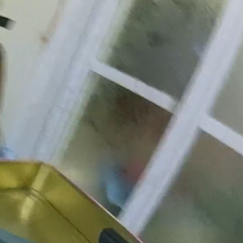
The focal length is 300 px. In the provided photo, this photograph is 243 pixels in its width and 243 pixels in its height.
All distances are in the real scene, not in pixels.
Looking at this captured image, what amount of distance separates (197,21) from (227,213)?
1.032 ft

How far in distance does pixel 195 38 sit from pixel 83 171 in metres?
0.330

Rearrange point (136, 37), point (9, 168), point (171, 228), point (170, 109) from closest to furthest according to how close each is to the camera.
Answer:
1. point (9, 168)
2. point (171, 228)
3. point (170, 109)
4. point (136, 37)

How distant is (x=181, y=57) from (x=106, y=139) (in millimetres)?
206

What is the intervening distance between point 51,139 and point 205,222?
34.6 cm

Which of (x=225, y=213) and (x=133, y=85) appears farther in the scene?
(x=133, y=85)

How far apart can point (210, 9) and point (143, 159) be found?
29.1 centimetres

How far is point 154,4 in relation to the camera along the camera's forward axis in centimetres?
53.5

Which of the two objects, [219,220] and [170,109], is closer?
[219,220]

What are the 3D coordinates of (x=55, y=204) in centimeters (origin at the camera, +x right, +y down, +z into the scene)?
(-10.0, 12.8, 44.1)

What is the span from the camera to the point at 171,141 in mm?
453

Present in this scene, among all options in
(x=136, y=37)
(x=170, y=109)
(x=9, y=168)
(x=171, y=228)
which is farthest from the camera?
(x=136, y=37)

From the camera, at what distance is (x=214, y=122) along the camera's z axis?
0.439m

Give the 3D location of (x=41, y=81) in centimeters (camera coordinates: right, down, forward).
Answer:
(-15.5, -8.1, 57.5)

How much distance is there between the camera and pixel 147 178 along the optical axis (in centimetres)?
46.3

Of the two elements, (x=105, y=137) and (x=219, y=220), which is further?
(x=105, y=137)

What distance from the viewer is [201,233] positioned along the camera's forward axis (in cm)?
43.9

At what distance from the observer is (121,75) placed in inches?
21.93

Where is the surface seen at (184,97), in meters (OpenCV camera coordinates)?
(0.107, -0.041, 0.495)

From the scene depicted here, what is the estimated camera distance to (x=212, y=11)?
0.480 metres

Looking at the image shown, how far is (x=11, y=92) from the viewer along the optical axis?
54.7 centimetres

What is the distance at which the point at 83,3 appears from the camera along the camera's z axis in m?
0.555

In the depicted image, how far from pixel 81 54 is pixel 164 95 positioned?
188 millimetres
